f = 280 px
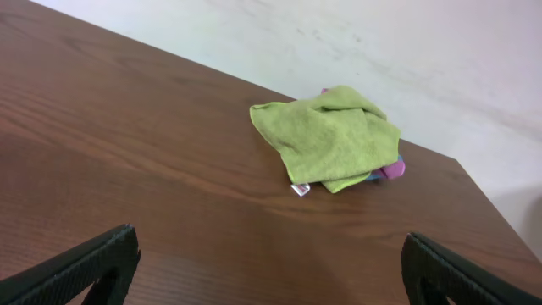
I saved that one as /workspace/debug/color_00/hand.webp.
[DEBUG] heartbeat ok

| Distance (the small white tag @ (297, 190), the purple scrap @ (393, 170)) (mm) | 202 |
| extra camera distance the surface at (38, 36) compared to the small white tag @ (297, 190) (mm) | 63 |
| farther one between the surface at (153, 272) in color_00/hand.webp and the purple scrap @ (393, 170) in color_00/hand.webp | purple scrap @ (393, 170) in color_00/hand.webp |
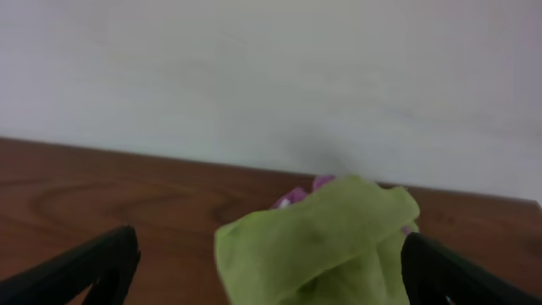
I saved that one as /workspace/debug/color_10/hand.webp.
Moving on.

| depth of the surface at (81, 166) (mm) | 425 |
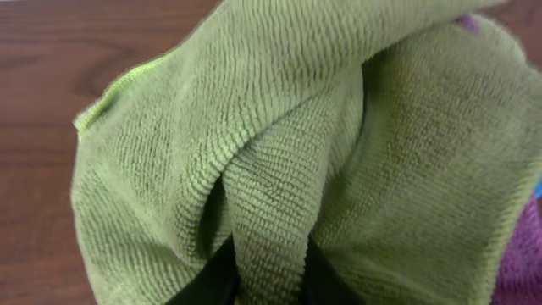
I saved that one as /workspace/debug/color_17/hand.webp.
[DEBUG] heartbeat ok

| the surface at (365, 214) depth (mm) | 105 |
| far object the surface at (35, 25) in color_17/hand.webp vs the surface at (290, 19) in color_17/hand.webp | surface at (35, 25) in color_17/hand.webp |
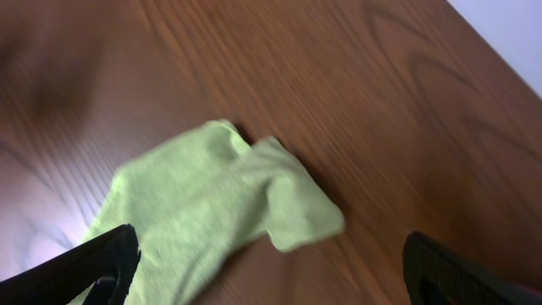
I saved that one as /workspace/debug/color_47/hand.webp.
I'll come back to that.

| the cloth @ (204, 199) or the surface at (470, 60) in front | cloth @ (204, 199) |
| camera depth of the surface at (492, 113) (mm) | 348 |
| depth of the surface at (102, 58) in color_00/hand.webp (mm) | 471 |
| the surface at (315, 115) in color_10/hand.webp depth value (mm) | 415 |
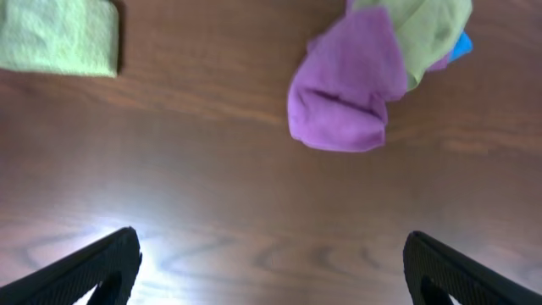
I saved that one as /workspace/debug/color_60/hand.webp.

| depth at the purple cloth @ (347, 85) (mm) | 393 |
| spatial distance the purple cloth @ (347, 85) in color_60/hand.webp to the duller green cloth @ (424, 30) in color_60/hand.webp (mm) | 144 |
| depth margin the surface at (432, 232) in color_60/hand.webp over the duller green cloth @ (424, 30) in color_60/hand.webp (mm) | 71 |
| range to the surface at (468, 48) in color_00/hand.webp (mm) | 573 |
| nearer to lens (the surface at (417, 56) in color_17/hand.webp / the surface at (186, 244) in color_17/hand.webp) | surface at (186, 244) in color_17/hand.webp |
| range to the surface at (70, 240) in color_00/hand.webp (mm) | 230 |
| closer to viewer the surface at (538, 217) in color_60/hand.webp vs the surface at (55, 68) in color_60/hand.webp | surface at (55, 68) in color_60/hand.webp |
